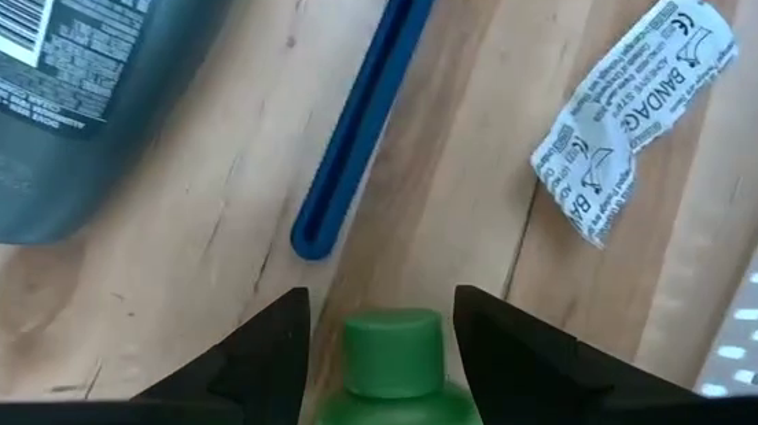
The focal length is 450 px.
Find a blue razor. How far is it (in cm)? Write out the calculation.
Pixel: (365, 110)
Opposite edges: (343, 107), (384, 124)
Size in pixels = sqrt((384 - 343)**2 + (124 - 107)**2) = 44 px
Real size ~ 1.1 cm
Distance = focal length * real size / size in pixels = 450 * 1.1 / 44 = 11.3 cm
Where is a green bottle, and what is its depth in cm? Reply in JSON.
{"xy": [387, 383], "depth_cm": 10.0}
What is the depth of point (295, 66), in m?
0.113
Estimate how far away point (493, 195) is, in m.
0.119
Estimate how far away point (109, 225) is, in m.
0.105
